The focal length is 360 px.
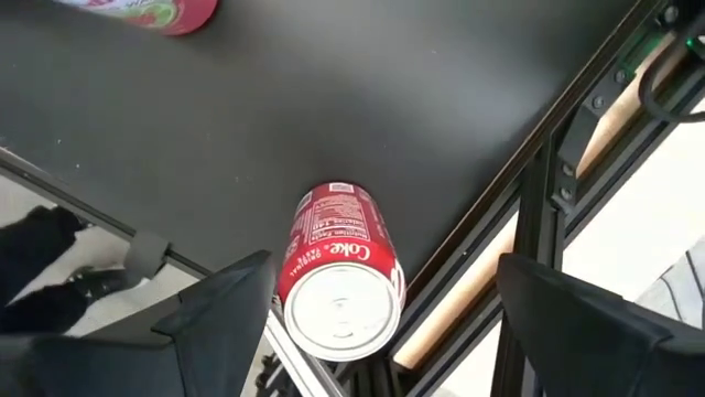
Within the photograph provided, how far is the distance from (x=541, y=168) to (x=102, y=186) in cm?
32.4

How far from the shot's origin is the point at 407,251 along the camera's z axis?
29.9 cm

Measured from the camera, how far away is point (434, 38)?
0.246 meters

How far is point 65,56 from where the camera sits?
0.239m

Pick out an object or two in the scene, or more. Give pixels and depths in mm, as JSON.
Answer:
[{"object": "upright red Coke can", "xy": [335, 270], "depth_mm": 164}]

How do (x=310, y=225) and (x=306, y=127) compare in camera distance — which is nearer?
(x=310, y=225)

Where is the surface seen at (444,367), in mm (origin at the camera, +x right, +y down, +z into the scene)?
(88, 158, 338)

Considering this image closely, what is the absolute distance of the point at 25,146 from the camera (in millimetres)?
257

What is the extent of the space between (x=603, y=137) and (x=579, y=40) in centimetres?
7.6

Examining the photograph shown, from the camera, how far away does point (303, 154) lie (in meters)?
0.269

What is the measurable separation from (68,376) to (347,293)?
0.448ft

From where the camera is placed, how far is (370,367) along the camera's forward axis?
29.3cm

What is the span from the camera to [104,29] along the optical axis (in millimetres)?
235

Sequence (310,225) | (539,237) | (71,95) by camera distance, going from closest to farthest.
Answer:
(310,225) → (539,237) → (71,95)

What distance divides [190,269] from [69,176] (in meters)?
0.112

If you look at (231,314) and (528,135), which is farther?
(528,135)

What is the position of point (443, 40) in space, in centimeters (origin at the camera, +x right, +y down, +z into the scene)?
(6.4, -11.3, 24.7)

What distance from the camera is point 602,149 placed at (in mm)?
279
